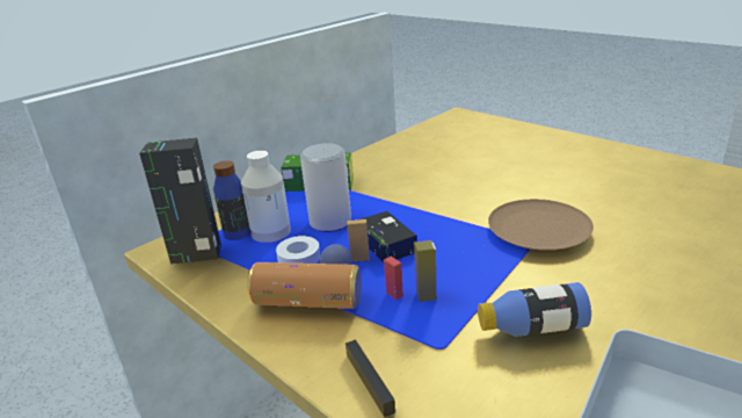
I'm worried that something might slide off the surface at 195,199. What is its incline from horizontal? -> around 90 deg
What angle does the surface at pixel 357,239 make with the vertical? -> around 0 deg
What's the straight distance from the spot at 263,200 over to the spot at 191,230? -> around 4.3 inches
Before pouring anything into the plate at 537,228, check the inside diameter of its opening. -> around 5.6 inches
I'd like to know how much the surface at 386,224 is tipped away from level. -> around 0 deg
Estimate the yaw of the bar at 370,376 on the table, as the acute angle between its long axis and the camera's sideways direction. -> around 66 deg
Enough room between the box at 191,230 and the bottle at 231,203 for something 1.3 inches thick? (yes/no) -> no
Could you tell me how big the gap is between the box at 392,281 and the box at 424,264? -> around 0.7 inches
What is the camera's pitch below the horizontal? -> around 28 deg
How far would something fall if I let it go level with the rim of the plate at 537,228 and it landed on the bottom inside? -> around 0.4 inches
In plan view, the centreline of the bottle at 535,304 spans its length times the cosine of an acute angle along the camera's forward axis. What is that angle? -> around 86 deg
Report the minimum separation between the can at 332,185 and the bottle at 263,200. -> around 1.2 inches
